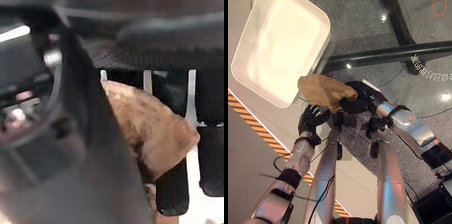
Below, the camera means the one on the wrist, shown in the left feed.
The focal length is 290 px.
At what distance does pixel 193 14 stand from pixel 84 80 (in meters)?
0.03

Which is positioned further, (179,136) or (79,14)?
(179,136)

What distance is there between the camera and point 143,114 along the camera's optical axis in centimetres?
12.0

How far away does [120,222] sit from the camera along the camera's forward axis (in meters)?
0.08

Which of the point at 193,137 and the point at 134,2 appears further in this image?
the point at 193,137

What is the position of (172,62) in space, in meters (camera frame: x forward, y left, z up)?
(0.077, -0.016, 0.013)

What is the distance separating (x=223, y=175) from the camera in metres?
0.13

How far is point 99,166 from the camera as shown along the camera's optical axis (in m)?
0.07

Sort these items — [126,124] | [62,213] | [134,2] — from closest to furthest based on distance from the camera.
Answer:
1. [134,2]
2. [62,213]
3. [126,124]

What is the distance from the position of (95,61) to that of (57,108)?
0.084 feet

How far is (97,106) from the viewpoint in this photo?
0.228 ft

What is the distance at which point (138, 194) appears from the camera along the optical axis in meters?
0.09

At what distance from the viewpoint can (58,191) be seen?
68mm

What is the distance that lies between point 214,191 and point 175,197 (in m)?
0.02

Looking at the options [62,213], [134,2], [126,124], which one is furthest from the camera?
[126,124]

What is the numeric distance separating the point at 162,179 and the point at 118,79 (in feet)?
0.17

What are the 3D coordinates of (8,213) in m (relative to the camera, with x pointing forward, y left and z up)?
(0.072, 0.026, -0.025)

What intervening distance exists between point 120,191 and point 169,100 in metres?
0.07

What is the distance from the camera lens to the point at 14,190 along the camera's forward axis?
6.6 cm

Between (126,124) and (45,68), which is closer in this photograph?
(45,68)

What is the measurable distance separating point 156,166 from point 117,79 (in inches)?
1.64

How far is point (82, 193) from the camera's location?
7.1 cm

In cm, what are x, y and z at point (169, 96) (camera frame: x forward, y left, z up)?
(13.9, -2.7, 0.7)
